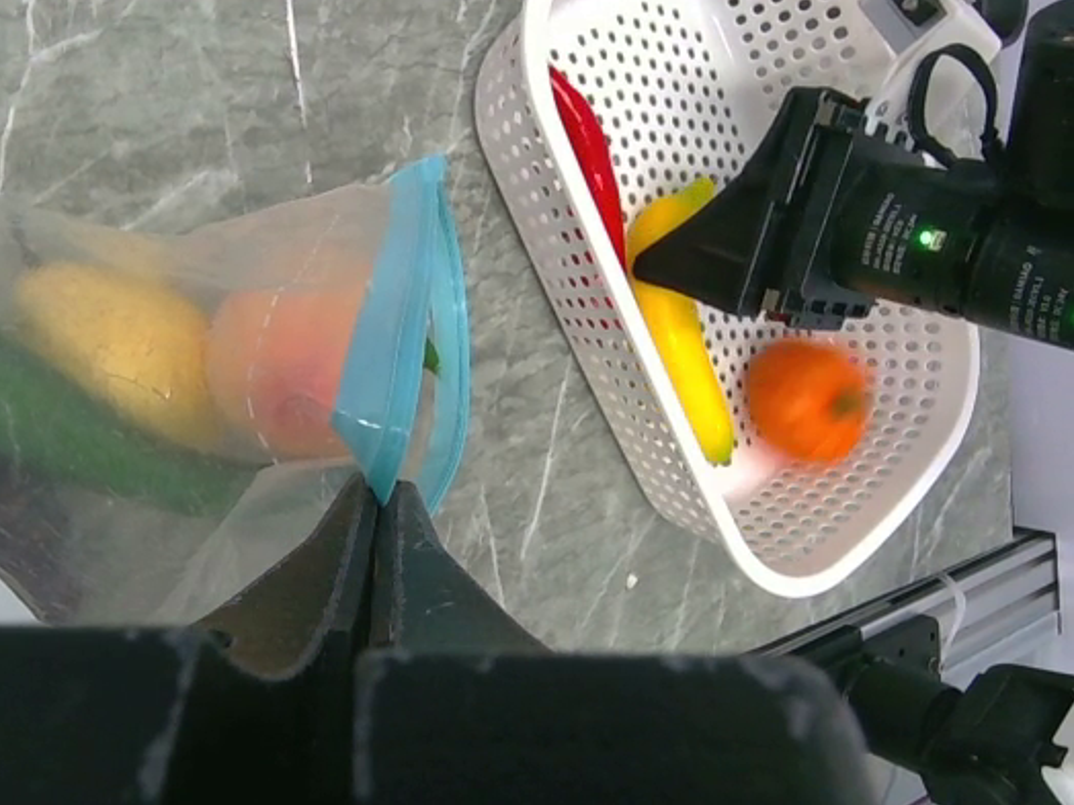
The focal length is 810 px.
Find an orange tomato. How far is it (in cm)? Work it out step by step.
Position in the image: (806, 400)
Edges: (747, 400), (865, 400)
Size in pixels = 865 - 747 = 118 px
Physical size ≈ 6.6 cm
Depth = focal length × physical size / size in pixels = 810 × 6.6 / 118 = 45.3 cm
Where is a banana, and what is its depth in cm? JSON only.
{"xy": [671, 314], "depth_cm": 42.3}
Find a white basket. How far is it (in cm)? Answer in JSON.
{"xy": [683, 15], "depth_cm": 46.6}
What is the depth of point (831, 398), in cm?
46.7
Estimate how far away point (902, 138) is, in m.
0.341
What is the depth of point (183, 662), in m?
0.036
